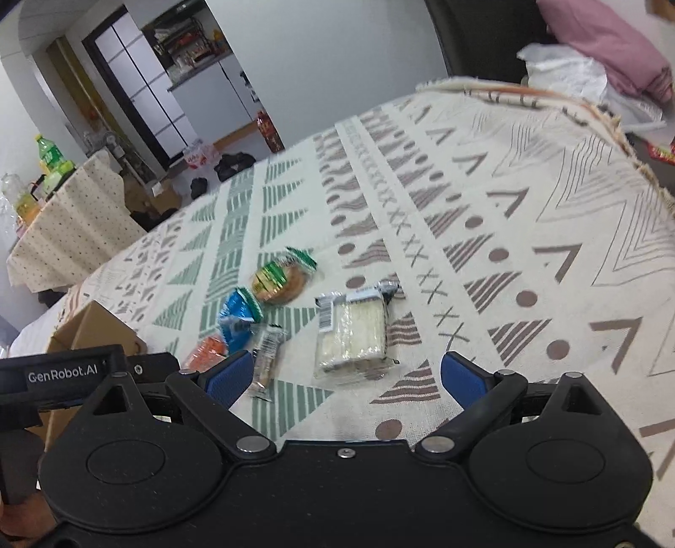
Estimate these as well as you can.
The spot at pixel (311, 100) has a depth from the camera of 132.9 centimetres.
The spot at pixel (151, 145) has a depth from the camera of 264.9 centimetres.
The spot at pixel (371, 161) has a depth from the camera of 40.1 centimetres.
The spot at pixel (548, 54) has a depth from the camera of 34.4 centimetres.
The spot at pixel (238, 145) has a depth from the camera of 225.4 centimetres.
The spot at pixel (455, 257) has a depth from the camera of 25.0 centimetres.
